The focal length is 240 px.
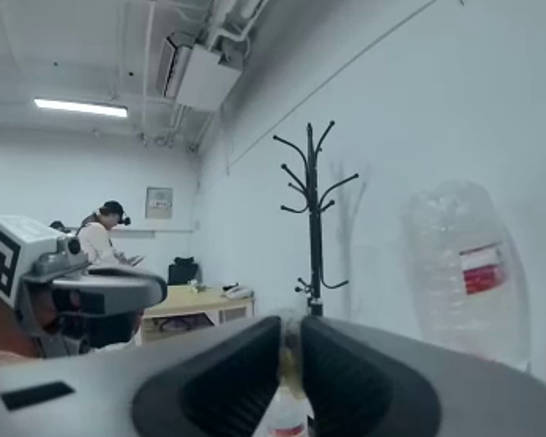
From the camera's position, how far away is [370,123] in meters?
1.011

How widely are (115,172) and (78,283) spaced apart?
4471mm

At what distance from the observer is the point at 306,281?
143.1 centimetres

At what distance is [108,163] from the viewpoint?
12.014 feet

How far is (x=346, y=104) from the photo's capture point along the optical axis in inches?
44.99

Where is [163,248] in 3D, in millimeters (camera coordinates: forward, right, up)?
(4114, -1974, -558)

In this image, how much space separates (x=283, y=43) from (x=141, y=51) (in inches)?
73.51

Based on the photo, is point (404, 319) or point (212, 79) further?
point (212, 79)

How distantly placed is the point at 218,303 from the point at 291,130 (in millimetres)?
1531

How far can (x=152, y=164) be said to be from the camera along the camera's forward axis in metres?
4.041

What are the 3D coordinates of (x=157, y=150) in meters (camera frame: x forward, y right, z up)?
(4.083, -2.168, 1.226)

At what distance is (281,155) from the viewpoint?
172.8 cm

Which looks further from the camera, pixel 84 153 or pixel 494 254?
pixel 84 153

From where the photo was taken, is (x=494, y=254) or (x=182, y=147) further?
(x=182, y=147)

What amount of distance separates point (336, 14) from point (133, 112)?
3.384m

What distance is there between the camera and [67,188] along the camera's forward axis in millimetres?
3325

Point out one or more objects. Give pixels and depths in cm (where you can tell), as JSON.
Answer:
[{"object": "black coat stand", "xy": [313, 218], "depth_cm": 100.3}, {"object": "tall clear bottle", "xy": [467, 272]}]

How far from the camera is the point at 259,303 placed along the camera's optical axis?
198.9 cm
